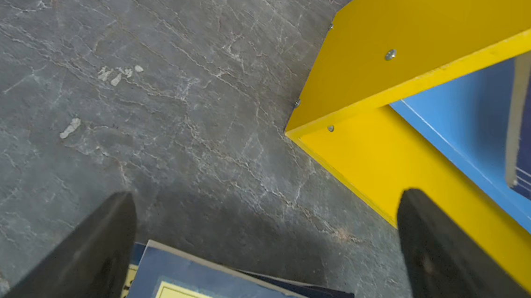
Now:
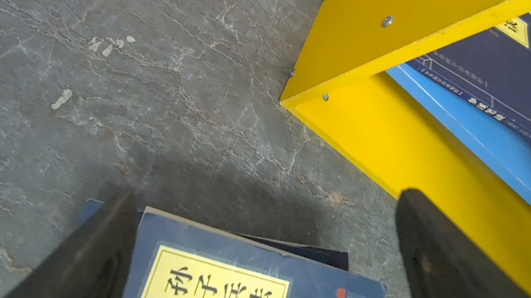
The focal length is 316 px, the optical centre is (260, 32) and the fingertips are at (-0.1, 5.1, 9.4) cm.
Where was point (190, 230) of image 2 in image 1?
[192, 265]
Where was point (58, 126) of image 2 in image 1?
[65, 155]
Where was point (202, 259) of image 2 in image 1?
[204, 297]
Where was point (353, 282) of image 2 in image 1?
out of view
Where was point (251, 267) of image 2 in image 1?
out of view
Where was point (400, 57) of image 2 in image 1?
[403, 91]
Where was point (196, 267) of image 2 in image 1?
out of view
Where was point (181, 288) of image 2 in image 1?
out of view
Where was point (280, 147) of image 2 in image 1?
[285, 180]
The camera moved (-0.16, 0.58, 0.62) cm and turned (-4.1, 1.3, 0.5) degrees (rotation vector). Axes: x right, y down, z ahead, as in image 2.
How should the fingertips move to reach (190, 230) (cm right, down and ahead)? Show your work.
In image 1: (192, 265)
Lens distortion: small
With the camera's turn undone = (192, 265) rotated by (4.1, -1.3, -0.5) degrees = (190, 233)
Parallax in y = 233 − 230 = 3 px, too small to triangulate
Depth ≈ 20.2 cm
Right of the camera ≈ -4.5 cm
Down from the camera ≈ 11.9 cm
Offset = (right, down, depth) − fingertips = (-4.5, 11.9, 20.2) − (-0.1, 5.1, 9.4) = (-4.4, 6.8, 10.8) cm
Would the fingertips close on that exact spot? no
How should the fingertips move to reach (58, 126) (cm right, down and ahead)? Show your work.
In image 1: (65, 155)
Lens distortion: small
With the camera's turn undone = (65, 155) rotated by (4.1, -1.3, -0.5) degrees = (61, 133)
Parallax in y = 133 − 126 = 7 px, too small to triangulate
Depth ≈ 23.6 cm
Right of the camera ≈ -15.1 cm
Down from the camera ≈ 6.6 cm
Offset = (right, down, depth) − fingertips = (-15.1, 6.6, 23.6) − (-0.1, 5.1, 9.4) = (-15.0, 1.5, 14.2) cm
Would the fingertips close on that exact spot? no
